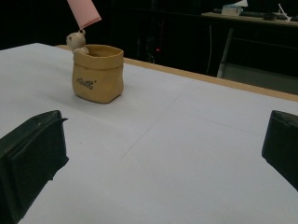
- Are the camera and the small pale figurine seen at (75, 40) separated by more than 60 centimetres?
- no
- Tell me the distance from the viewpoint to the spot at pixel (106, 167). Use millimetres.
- 210 millimetres
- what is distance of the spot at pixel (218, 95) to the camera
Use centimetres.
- 37.6 centimetres
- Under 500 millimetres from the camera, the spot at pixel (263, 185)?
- yes
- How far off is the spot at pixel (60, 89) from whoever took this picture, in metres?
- 0.359 metres
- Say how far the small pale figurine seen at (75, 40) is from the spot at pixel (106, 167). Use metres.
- 0.190 metres
